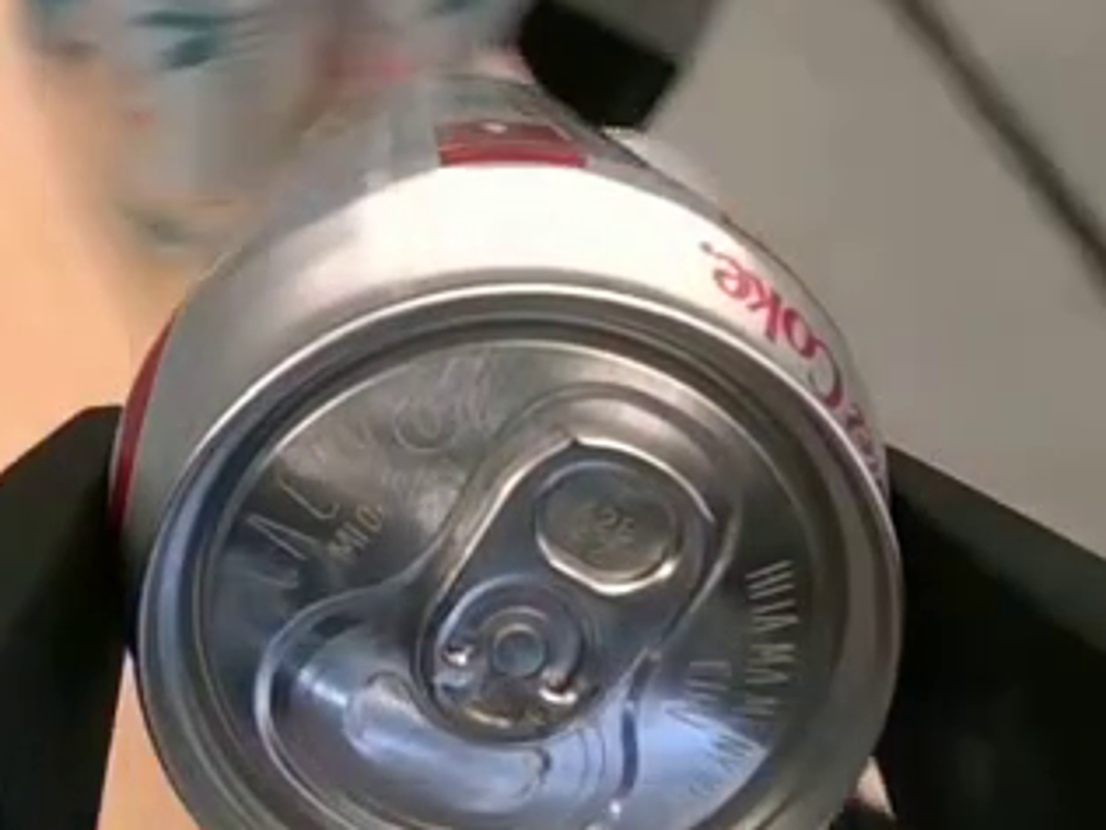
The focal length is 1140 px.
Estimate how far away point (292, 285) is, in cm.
8.2
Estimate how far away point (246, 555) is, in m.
0.08
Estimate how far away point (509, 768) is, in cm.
8.4
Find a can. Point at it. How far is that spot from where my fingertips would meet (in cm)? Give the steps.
Where the fingertips would meet: pixel (504, 493), depth ≈ 10.9 cm
Can: pixel (502, 464), depth ≈ 8.0 cm
Forward = object depth - fingertip depth = 8.0 - 10.9 = -2.9 cm
Right of the fingertips ≈ -0.3 cm
Down from the fingertips ≈ -0.7 cm
Straight-line distance = sqrt(forward^2 + right^2 + down^2) = sqrt((-2.9)^2 + (-0.3)^2 + (-0.7)^2) = 3.0 cm
